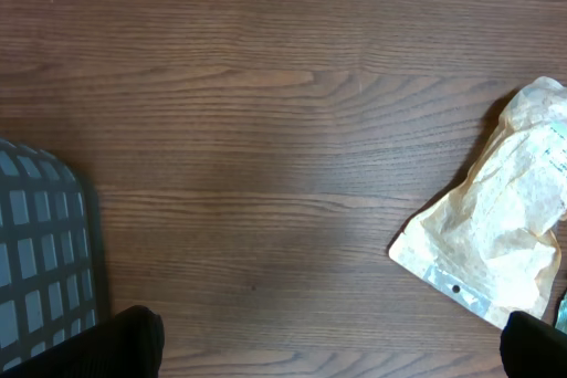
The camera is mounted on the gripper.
- Which way is the grey basket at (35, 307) from the fingertips, left or right, and how far? Report lengths in mm.
- 199 mm left
- How far must I push the gripper forward so the fingertips line up with the beige pouch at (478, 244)? Report lengths in mm.
- 209 mm
- How far apart sideways are the gripper tips and the beige pouch, and in what direction? Report lengths in mm.
- 139 mm right
- Along the gripper's forward direction, how far do the fingertips have left to the grey basket? Report lengths in mm.
- 114 mm
